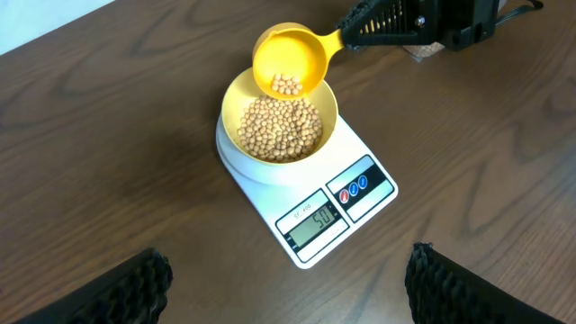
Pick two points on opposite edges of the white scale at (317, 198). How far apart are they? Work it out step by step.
Real size ≈ 15.0 cm
Edges: (252, 202), (348, 127)
Apparent size = √((348 − 252)² + (202 − 127)²) = 122 px
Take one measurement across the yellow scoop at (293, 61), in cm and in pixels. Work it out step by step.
Real size ≈ 6.3 cm
Edges: (253, 55), (327, 67)
Apparent size = √((327 − 253)² + (67 − 55)²) = 75 px
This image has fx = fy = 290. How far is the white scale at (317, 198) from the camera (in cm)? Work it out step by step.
Depth = focal length × real size / apparent size = 290 × 15.0 / 122 = 35.7 cm
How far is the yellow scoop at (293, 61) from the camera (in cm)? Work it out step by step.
Depth = focal length × real size / apparent size = 290 × 6.3 / 75 = 24.4 cm
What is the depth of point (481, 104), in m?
0.418
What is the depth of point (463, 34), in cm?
21.6
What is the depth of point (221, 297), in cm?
31.4
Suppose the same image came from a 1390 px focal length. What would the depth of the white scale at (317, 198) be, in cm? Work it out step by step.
Depth = focal length × real size / apparent size = 1390 × 15.0 / 122 = 170.9 cm
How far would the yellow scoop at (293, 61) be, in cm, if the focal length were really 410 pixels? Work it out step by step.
Depth = focal length × real size / apparent size = 410 × 6.3 / 75 = 34.4 cm
